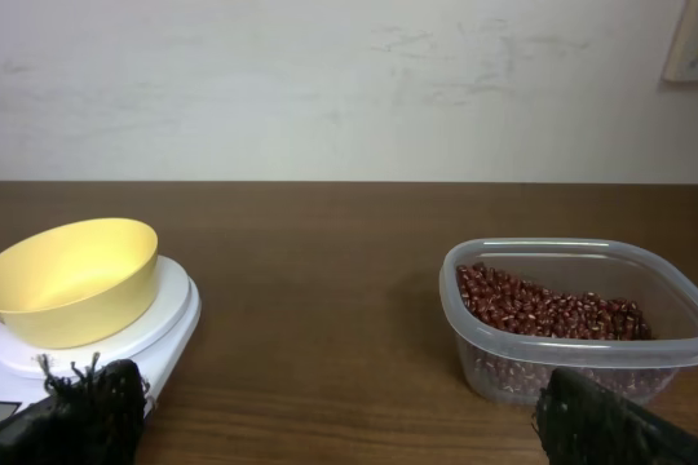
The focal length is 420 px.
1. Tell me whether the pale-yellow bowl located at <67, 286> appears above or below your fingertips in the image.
The pale-yellow bowl located at <67, 286> appears above the fingertips in the image.
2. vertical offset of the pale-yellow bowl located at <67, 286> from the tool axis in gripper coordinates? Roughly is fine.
You'd move 11 cm down.
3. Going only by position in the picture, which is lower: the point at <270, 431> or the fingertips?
The point at <270, 431> is lower in the picture.
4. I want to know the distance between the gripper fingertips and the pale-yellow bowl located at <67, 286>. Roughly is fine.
The gap is 34 cm.
